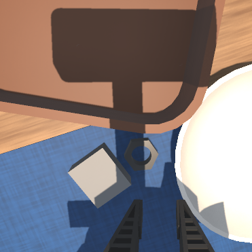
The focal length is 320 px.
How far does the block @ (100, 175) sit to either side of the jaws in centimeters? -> left 3.6
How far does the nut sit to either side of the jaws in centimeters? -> left 1.0
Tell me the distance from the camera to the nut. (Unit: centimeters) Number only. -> 20.9
